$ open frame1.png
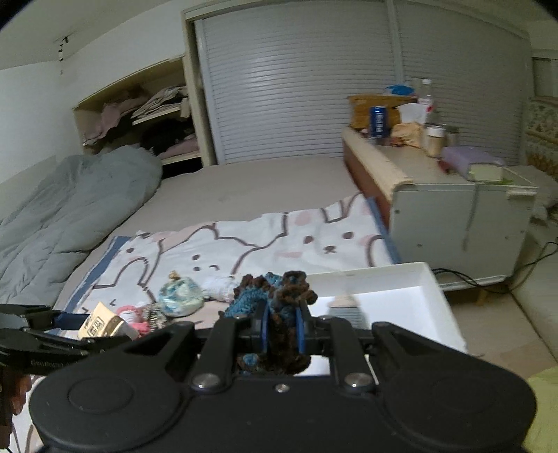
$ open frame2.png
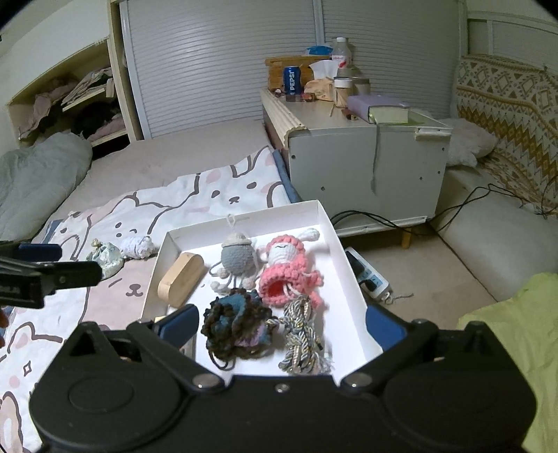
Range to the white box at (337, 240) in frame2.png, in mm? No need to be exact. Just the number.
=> 341
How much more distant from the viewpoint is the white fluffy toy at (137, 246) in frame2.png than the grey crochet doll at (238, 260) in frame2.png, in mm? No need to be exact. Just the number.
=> 66
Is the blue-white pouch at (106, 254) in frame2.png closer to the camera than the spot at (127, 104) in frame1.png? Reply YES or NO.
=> YES.
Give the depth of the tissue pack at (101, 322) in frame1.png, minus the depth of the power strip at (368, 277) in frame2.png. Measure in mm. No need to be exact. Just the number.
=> -412
